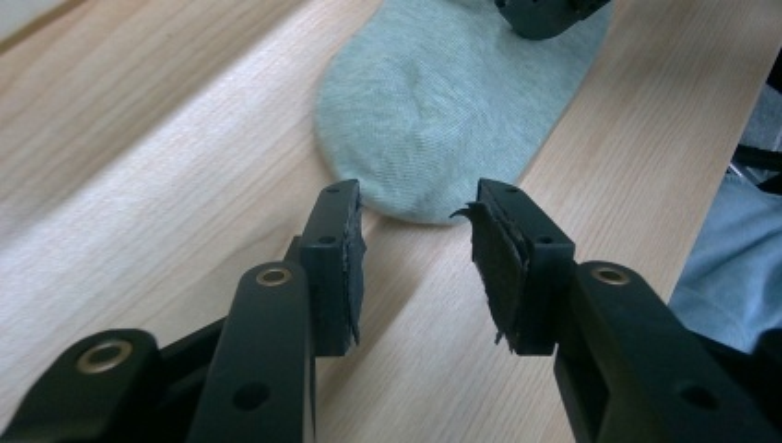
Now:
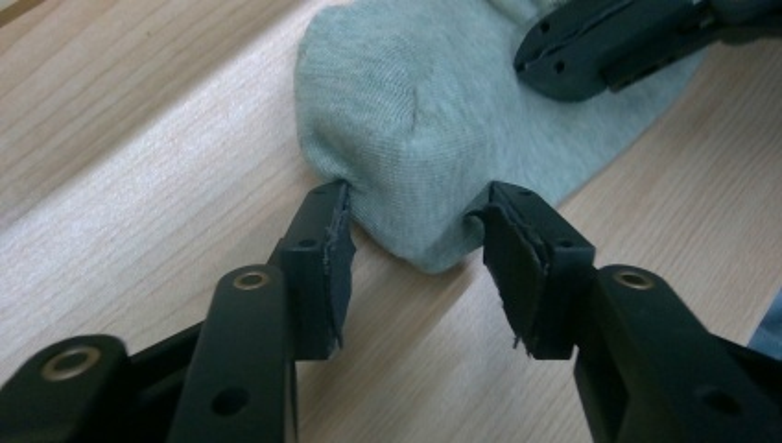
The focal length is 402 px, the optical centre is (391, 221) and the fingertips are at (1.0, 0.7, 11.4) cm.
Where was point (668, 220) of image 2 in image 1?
[612, 176]
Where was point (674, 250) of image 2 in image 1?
[619, 199]
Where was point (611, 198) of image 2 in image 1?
[566, 160]
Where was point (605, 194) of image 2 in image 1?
[561, 157]
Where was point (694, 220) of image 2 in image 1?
[632, 175]
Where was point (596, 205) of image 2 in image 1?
[555, 166]
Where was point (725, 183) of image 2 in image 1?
[652, 145]
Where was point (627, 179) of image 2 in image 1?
[577, 144]
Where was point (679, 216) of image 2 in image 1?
[620, 173]
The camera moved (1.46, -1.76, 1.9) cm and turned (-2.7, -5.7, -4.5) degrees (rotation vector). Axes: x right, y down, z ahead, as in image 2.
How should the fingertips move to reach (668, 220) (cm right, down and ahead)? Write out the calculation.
Match in image 1: (612, 176)
Lens distortion: small
With the camera's turn undone = (612, 176) rotated by (2.7, 5.7, 4.5) degrees = (673, 174)
Disparity in y = 174 − 220 = -46 px
Pixels from centre = 174 − 221 = -47 px
Depth = (focal length × move down − pixels from centre × move ahead) ÷ disparity = (402 × (-1.76) − (-47) × 1.9) ÷ (-46) = (-707.52 − (-89.3)) ÷ (-46) = -618.22 ÷ (-46) = 13.4 cm
Right of the camera = (x − centre x) × depth ÷ focal length = (668 − 391) × 13.4 ÷ 402 = 9.2 cm
Down from the camera = (y − centre y) × depth ÷ focal length = (220 − 221) × 13.4 ÷ 402 = 0.0 cm
From the fingertips = (right, down, depth) − fingertips = (9.2, 0.0, 13.4) − (1.0, 0.7, 11.4) = (8.2, -0.7, 2.0) cm
Is that point where the fingertips would close? no
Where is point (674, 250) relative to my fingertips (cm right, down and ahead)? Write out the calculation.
Match in image 1: (619, 199)
Lens distortion: small
With the camera's turn undone = (619, 199) rotated by (2.7, 5.7, 4.5) degrees = (678, 199)
Disparity in y = 199 − 250 = -51 px
Pixels from centre = 199 − 221 = -22 px
Depth = (focal length × move down − pixels from centre × move ahead) ÷ disparity = (402 × (-1.76) − (-22) × 1.9) ÷ (-51) = (-707.52 − (-41.8)) ÷ (-51) = -665.72 ÷ (-51) = 13.1 cm
Right of the camera = (x − centre x) × depth ÷ focal length = (674 − 391) × 13.1 ÷ 402 = 9.2 cm
Down from the camera = (y − centre y) × depth ÷ focal length = (250 − 221) × 13.1 ÷ 402 = 0.9 cm
From the fingertips = (right, down, depth) − fingertips = (9.2, 0.9, 13.1) − (1.0, 0.7, 11.4) = (8.2, 0.2, 1.7) cm
Is that point where the fingertips would close? no
